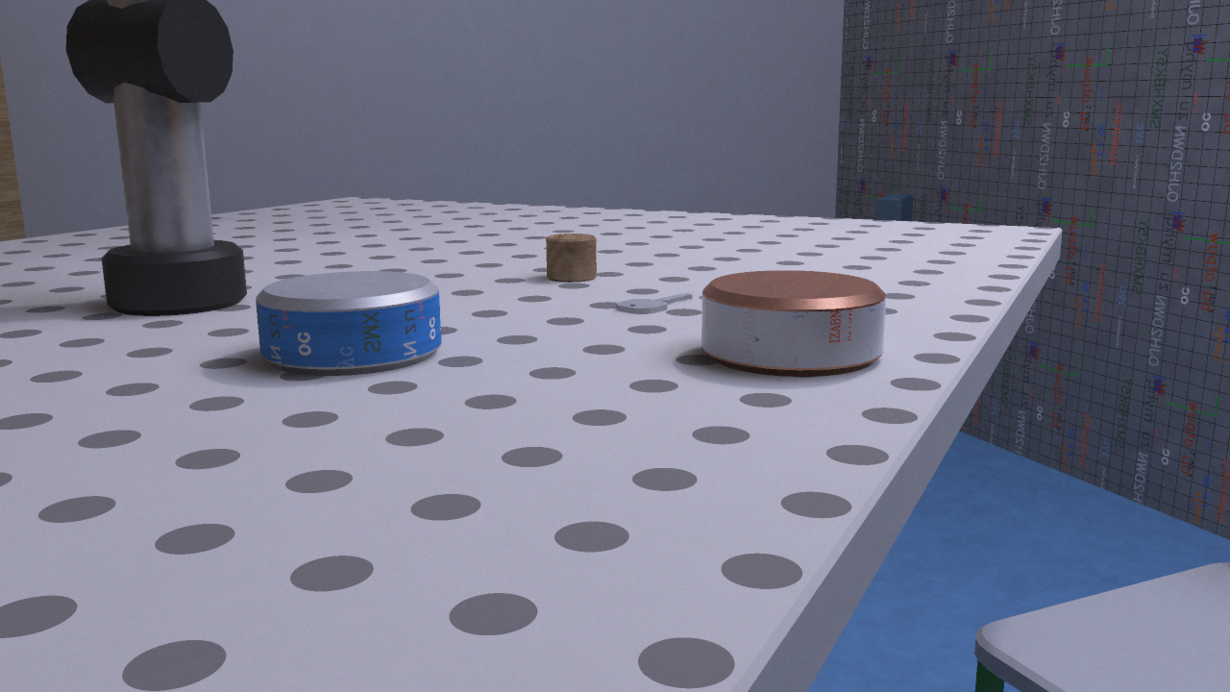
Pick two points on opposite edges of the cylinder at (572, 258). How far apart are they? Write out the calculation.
Real span ≈ 3.3 cm
Endpoints: (547, 258), (596, 258)
Span in pixels = 596 − 547 = 49 px
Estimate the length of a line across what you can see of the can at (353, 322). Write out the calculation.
Real span ≈ 8.1 cm
Endpoints: (258, 329), (439, 317)
Span in pixels = √((439 − 258)² + (329 − 317)²) = 181 px
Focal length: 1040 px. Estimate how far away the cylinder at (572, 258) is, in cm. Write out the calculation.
Depth = focal length × real span ÷ span in pixels = 1040 × 3.3 ÷ 49 = 70.0 cm
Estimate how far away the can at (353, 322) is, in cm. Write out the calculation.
Depth = focal length × real span ÷ span in pixels = 1040 × 8.1 ÷ 181 = 46.5 cm
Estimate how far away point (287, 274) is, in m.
0.74
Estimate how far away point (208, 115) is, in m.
2.78
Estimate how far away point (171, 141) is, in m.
0.59
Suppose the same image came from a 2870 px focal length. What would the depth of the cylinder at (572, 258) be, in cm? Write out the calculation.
Depth = focal length × real span ÷ span in pixels = 2870 × 3.3 ÷ 49 = 193.3 cm
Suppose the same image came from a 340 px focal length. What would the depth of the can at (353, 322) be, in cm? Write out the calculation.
Depth = focal length × real span ÷ span in pixels = 340 × 8.1 ÷ 181 = 15.2 cm
